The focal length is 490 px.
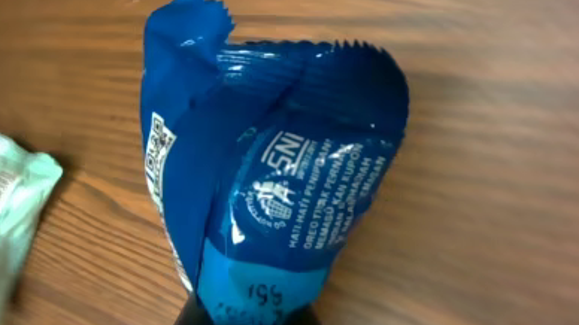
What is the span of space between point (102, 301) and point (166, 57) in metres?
0.22

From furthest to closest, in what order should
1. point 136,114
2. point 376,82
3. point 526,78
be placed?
point 136,114 > point 526,78 > point 376,82

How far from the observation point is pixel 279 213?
68 millimetres

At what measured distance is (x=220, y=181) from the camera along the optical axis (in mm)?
70

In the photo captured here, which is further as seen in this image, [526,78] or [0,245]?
[0,245]

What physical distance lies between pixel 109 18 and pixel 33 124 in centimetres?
7.9

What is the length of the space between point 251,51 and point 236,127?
1.4 centimetres

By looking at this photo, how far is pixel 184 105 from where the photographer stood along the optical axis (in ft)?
0.28

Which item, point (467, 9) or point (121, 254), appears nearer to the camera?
point (467, 9)

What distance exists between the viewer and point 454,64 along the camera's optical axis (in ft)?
0.69

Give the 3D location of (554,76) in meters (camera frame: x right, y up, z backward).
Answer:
(0.105, 0.035, -0.200)

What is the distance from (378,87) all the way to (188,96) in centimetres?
3.3

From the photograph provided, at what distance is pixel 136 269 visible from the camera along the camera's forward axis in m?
0.26

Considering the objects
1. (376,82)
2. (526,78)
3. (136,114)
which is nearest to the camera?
(376,82)

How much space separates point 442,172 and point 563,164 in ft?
0.15

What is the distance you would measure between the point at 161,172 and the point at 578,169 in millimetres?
178

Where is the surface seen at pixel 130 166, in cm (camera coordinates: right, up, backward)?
(-8.6, -0.2, -25.5)

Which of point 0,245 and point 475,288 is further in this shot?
point 0,245

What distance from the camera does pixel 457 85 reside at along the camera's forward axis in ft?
0.69

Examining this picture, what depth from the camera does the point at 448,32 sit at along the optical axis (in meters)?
0.21

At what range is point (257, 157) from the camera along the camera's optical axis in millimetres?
67

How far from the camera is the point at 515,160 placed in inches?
8.15

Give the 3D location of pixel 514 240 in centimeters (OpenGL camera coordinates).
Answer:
(9.2, -3.2, -21.1)
